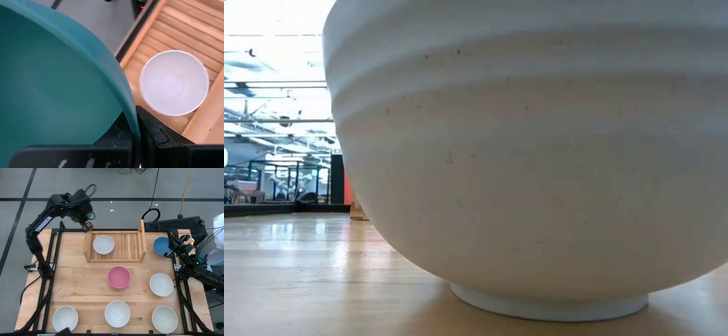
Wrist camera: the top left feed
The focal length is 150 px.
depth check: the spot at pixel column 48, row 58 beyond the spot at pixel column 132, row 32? no
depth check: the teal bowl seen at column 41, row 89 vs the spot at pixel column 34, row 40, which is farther the teal bowl seen at column 41, row 89
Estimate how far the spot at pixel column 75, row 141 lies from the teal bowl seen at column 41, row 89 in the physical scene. 5.8 cm
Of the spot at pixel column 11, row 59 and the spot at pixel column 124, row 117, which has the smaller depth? the spot at pixel column 124, row 117
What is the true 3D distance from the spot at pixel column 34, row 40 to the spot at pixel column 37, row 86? 4.5 cm
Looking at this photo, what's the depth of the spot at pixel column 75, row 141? 14.4 cm
